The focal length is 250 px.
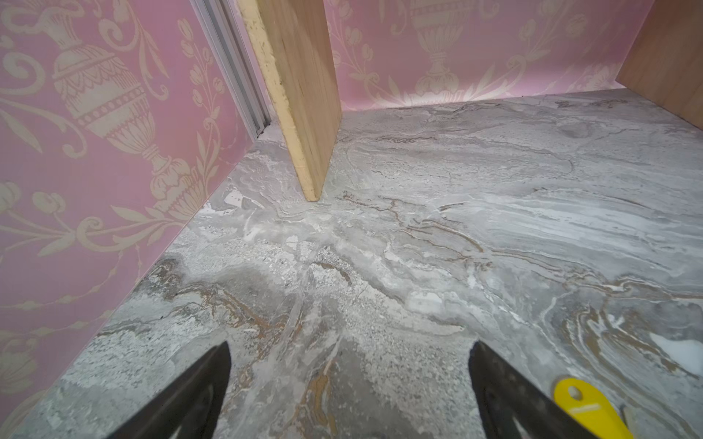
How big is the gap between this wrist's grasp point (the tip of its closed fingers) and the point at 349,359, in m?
0.07

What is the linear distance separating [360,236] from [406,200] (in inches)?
2.35

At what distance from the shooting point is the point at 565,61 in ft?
1.10

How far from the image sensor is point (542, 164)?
0.797 feet

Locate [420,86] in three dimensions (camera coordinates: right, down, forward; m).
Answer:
(0.114, -0.191, 0.391)

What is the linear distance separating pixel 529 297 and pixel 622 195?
0.434ft

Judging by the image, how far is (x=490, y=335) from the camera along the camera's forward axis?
149 mm

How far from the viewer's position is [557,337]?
14.3 centimetres

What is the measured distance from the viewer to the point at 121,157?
27.2 centimetres

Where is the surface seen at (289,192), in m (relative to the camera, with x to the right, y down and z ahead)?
(-0.068, -0.025, 0.282)

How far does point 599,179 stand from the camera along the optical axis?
21.7 centimetres

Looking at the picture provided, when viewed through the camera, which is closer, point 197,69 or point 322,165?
point 322,165

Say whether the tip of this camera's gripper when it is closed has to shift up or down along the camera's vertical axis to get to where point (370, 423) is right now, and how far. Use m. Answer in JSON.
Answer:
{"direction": "down", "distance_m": 0.052}

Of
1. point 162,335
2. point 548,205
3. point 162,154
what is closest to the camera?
point 162,335

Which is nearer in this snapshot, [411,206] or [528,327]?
[528,327]

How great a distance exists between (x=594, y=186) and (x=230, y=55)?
49.8 centimetres

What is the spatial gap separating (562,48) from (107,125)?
0.56 metres

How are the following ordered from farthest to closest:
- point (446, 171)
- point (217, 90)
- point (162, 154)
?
point (217, 90) → point (162, 154) → point (446, 171)

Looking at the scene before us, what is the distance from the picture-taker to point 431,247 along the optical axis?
199 millimetres

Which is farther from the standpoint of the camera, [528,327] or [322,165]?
[322,165]

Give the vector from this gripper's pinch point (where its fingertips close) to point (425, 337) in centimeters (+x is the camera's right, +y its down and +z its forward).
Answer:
(4.9, 2.0, 6.1)

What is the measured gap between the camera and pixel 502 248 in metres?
0.19

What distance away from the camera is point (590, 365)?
13.2 centimetres

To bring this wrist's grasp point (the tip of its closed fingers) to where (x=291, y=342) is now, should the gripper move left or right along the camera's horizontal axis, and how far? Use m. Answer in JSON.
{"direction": "left", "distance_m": 0.038}

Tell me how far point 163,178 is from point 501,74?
48.5 cm

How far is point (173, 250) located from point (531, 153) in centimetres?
37.9

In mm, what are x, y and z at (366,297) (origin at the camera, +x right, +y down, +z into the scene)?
(13, 56, 179)
